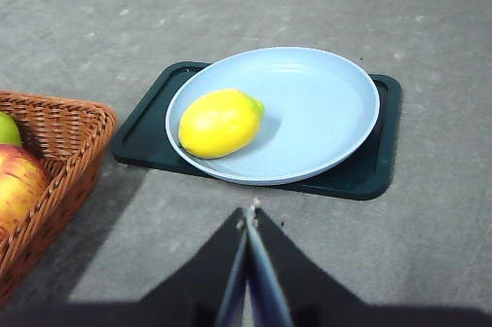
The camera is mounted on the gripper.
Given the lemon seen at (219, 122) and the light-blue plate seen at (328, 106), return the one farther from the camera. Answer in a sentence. When the lemon seen at (219, 122) and the light-blue plate seen at (328, 106) are compared by camera distance, the farther is the light-blue plate.
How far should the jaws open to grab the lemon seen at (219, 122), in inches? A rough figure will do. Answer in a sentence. Edge to edge, the lemon seen at (219, 122) spans 3 inches.
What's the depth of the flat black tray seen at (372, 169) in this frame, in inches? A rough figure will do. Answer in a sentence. The distance from the camera to the flat black tray seen at (372, 169) comes out to 15 inches.
